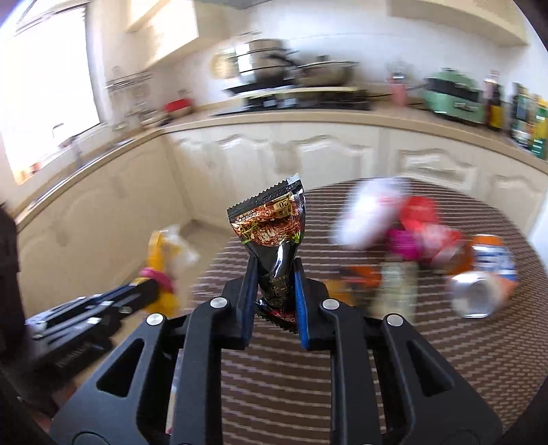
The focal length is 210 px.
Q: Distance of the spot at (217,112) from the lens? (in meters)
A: 1.108 m
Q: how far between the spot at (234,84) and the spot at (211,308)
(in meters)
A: 1.590 m
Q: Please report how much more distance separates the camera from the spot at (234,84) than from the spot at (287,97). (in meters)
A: 0.476 m
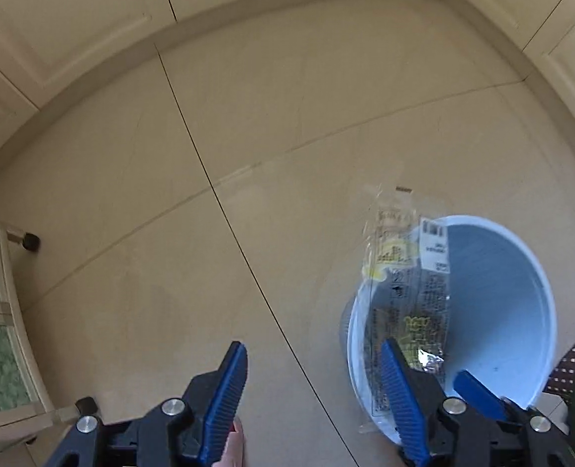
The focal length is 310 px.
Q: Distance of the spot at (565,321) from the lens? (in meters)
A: 0.474 m
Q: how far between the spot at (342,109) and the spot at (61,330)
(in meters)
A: 0.767 m
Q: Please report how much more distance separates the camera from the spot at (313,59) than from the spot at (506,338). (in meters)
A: 0.349 m
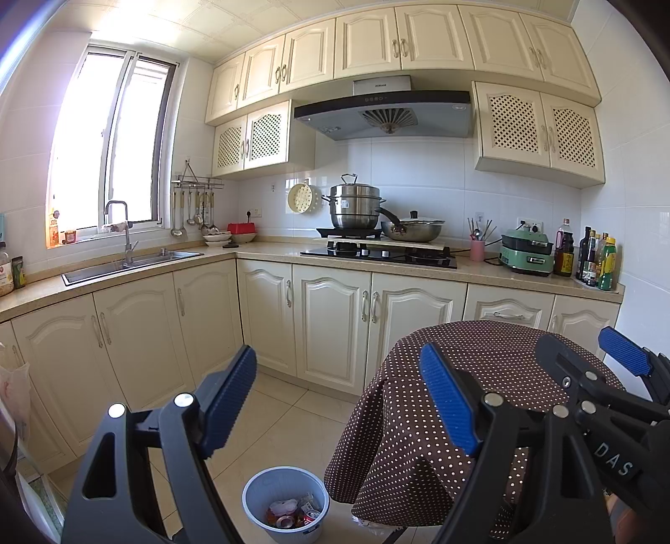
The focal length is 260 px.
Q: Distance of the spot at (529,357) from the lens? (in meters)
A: 0.429 m
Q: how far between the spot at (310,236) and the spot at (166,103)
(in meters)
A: 1.597 m
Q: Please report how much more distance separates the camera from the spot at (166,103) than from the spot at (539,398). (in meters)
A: 0.959 m
